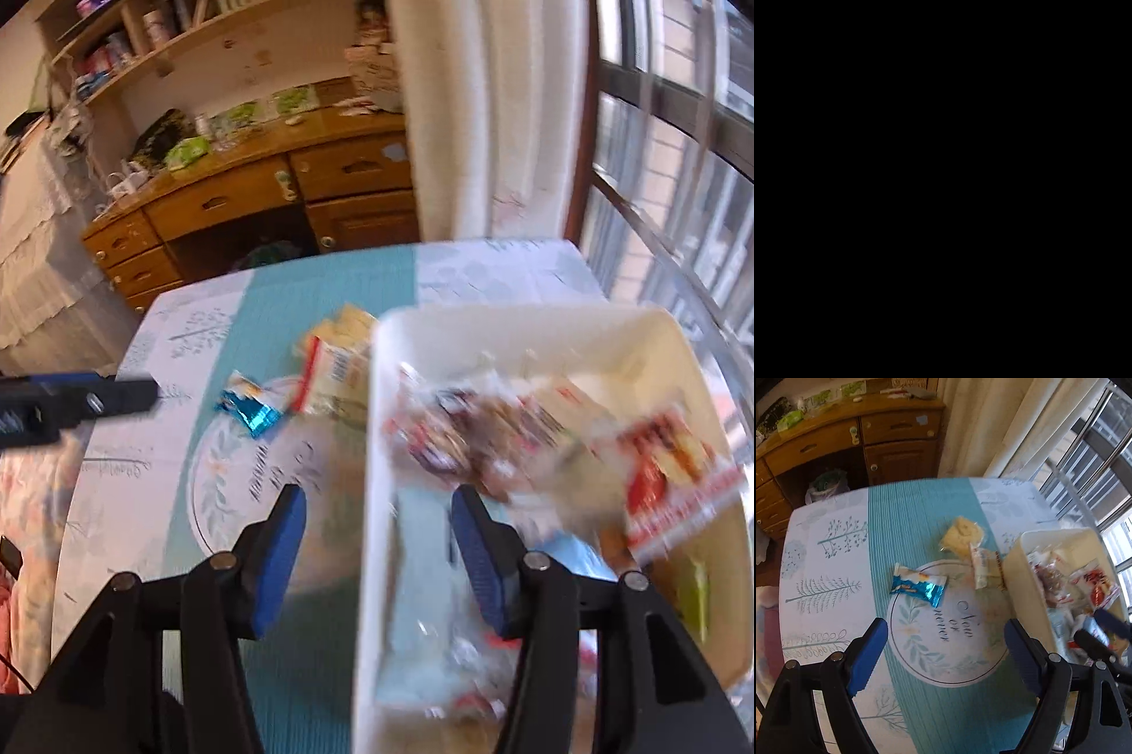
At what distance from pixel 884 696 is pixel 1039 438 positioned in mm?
570

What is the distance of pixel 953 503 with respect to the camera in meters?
0.358

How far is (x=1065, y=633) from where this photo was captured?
0.227m

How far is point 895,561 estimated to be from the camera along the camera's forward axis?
29.0cm

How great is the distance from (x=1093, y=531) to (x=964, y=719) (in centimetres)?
44.8

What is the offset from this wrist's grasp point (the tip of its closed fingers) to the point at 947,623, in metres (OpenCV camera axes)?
(0.006, 0.047, 0.134)

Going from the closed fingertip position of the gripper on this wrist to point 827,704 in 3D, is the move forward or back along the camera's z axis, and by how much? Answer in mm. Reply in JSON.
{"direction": "back", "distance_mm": 91}

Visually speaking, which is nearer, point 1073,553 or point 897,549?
point 897,549

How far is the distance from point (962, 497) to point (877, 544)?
207mm

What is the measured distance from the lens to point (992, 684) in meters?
0.232

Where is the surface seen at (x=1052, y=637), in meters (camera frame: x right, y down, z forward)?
(0.143, 0.092, 0.189)

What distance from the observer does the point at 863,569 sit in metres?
0.277

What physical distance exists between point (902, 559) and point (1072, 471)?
550 mm

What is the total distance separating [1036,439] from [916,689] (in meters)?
0.529

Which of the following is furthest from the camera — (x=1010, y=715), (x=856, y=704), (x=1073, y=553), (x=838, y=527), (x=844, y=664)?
(x=1073, y=553)

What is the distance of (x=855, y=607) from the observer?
0.821 ft

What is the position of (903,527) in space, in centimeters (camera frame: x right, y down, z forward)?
(-7.4, -7.0, 31.8)

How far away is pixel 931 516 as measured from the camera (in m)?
0.337

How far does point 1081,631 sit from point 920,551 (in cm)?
26.5

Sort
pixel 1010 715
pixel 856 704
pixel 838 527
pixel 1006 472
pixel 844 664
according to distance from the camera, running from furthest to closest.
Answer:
pixel 1006 472 → pixel 838 527 → pixel 1010 715 → pixel 856 704 → pixel 844 664

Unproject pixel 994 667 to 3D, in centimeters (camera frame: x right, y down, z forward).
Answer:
(8.1, 16.2, 24.3)

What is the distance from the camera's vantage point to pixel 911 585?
0.256 m

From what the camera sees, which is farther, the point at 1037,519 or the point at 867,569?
the point at 1037,519

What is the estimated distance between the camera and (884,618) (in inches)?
9.92

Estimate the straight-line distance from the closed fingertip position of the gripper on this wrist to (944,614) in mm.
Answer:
143

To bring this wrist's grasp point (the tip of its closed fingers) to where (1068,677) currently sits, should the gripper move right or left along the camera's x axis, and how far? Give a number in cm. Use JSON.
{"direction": "right", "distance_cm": 5.3}

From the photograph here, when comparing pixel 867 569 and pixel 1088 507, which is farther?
pixel 1088 507
